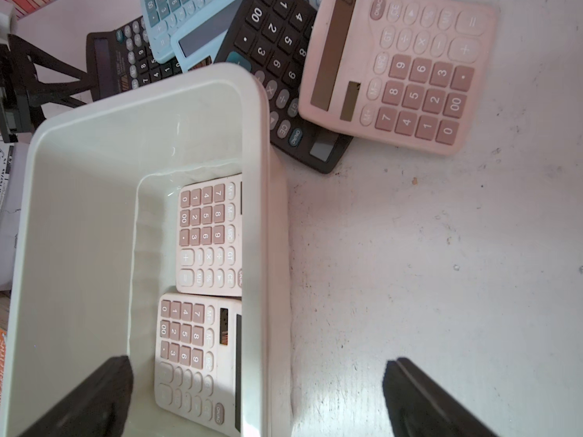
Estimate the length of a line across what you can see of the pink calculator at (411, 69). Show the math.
Real size ≈ 15.2 cm
Opposite edges: (308, 49), (483, 84)
Size in the image = sqrt((483 - 308)^2 + (84 - 49)^2) = 178 px
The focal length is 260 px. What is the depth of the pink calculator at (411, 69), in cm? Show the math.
Distance from the camera = focal length * real size / size in the image = 260 * 15.2 / 178 = 22.2 cm
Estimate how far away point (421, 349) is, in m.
0.23
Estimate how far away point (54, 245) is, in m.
0.22
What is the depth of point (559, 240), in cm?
20.2
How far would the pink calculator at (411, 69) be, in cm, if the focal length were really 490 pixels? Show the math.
Distance from the camera = focal length * real size / size in the image = 490 * 15.2 / 178 = 41.8 cm
